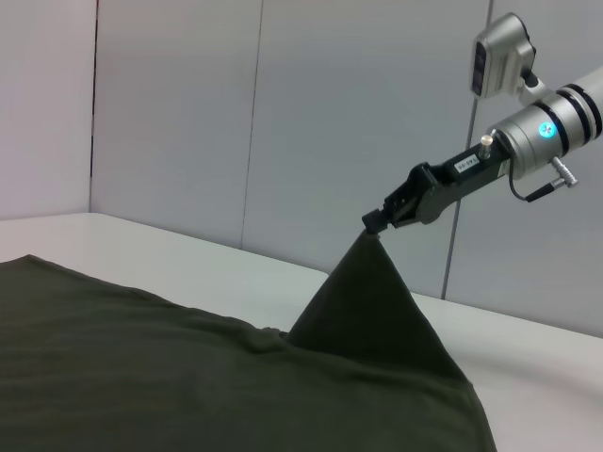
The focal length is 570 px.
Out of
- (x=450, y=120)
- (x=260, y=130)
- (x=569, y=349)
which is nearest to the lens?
(x=569, y=349)

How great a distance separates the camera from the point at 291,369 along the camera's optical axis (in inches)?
21.32

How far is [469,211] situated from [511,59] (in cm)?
32.7

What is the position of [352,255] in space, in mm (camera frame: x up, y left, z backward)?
(-26, -57, -571)

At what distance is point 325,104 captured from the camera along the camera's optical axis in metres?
0.907

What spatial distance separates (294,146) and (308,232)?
0.471 ft

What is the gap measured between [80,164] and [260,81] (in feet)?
1.379

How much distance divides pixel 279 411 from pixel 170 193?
2.244 feet

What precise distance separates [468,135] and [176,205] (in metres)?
0.545

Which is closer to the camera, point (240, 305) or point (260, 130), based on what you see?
point (240, 305)

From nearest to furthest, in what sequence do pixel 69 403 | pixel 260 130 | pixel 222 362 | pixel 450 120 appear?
1. pixel 69 403
2. pixel 222 362
3. pixel 450 120
4. pixel 260 130

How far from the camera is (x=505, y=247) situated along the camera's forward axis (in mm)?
804

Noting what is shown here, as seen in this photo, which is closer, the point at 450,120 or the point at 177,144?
the point at 450,120

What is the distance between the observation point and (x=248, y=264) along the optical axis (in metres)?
0.932

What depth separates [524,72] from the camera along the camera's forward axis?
0.539m

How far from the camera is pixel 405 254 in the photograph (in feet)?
2.869

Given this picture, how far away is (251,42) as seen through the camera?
3.138 ft

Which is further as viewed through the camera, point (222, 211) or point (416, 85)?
point (222, 211)

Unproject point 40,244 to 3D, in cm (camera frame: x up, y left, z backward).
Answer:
(-2.3, 39.5, -90.1)

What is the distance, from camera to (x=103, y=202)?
3.806 ft

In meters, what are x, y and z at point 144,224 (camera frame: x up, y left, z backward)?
(0.010, 0.292, -1.117)

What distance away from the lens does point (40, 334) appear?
1.881 feet

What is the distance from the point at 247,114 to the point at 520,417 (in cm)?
65.3
